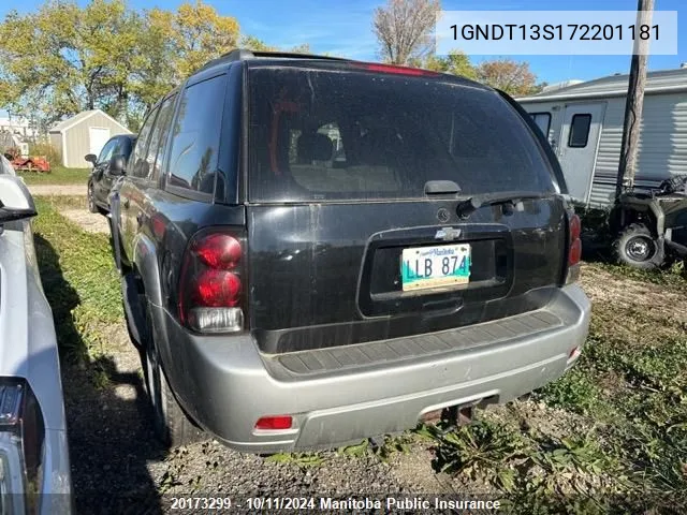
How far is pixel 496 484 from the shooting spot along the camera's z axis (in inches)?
96.7

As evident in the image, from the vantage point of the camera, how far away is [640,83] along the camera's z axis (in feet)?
27.8

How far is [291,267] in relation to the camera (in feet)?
6.21

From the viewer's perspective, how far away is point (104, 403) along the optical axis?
3061 millimetres

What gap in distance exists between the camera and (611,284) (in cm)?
609

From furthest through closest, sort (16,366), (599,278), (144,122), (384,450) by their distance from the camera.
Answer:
(599,278), (144,122), (384,450), (16,366)

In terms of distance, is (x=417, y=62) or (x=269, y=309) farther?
(x=417, y=62)

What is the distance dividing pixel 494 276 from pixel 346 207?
2.70 feet

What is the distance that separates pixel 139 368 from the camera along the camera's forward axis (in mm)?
3525

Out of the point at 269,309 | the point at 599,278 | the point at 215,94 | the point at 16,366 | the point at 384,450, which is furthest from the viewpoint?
the point at 599,278

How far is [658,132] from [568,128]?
6.61 feet

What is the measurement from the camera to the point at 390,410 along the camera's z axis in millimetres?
1984

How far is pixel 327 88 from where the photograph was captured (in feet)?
7.13

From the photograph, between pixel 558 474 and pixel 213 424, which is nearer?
pixel 213 424

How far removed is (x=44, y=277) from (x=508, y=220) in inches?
185

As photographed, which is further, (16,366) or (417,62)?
(417,62)

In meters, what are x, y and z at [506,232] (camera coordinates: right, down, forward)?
(0.74, -0.11, 2.30)

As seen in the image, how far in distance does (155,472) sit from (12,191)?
1.46m

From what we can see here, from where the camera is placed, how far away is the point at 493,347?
2182 millimetres

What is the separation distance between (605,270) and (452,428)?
5.26 metres

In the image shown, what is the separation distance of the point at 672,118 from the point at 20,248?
423 inches

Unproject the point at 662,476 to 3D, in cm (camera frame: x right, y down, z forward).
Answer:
(157, 108, 248)

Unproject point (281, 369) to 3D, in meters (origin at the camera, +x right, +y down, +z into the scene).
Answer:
(-0.23, 0.42, 1.87)
